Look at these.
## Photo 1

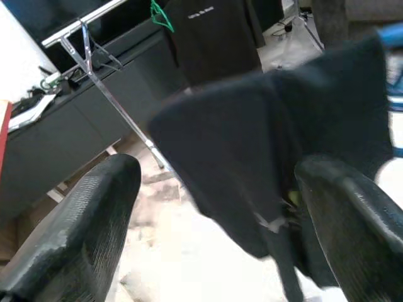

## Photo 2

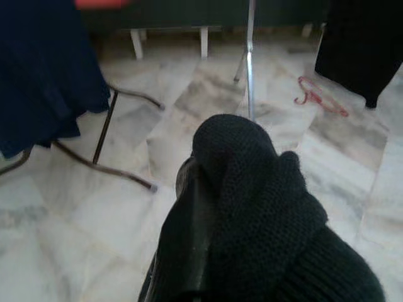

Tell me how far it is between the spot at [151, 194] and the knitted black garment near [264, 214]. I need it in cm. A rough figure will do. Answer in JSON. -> {"answer_cm": 85}
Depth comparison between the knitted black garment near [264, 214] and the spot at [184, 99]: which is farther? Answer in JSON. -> {"answer": "spot at [184, 99]"}
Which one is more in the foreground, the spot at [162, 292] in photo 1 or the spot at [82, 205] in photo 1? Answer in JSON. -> {"answer": "spot at [82, 205] in photo 1"}
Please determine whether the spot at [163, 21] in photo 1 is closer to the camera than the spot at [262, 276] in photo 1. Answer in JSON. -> {"answer": false}
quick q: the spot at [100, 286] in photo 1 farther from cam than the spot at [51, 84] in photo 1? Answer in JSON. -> {"answer": false}
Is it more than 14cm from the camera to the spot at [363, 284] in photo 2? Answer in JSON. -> {"answer": false}
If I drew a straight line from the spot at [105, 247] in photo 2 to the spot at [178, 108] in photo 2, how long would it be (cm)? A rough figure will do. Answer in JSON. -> {"answer_cm": 67}
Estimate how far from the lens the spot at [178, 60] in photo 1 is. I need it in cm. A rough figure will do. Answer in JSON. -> {"answer_cm": 116}
